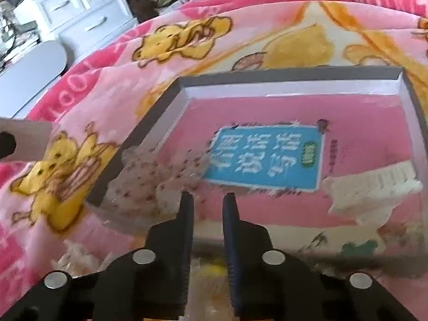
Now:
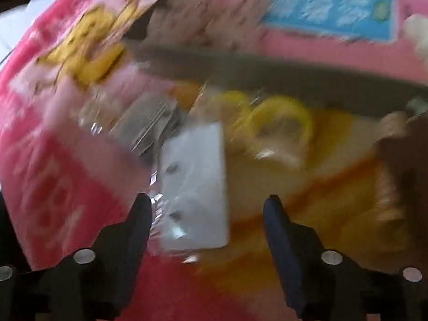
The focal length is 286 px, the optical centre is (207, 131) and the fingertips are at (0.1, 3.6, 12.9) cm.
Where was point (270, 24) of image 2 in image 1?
[210, 181]
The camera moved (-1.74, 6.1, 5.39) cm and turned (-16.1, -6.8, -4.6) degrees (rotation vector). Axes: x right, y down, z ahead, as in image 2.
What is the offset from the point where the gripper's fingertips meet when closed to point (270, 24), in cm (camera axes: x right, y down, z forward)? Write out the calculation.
In image 1: (210, 181)
Lens distortion: too large to triangulate
Depth ≈ 22.9 cm
Right of the camera ≈ 5.3 cm
Down from the camera ≈ -9.2 cm
Offset = (right, down, depth) - fingertips = (5.3, -9.2, 22.9) - (0.1, 3.6, 12.9) = (5.2, -12.8, 10.0) cm
Would closing now pinch that exact spot? no
